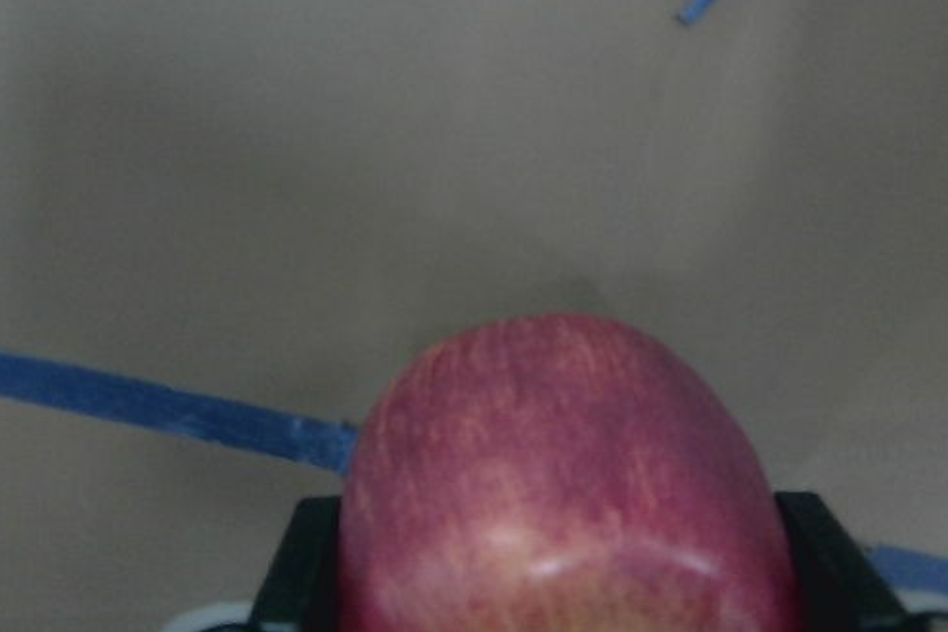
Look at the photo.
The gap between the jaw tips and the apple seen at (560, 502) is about 4.0 cm.
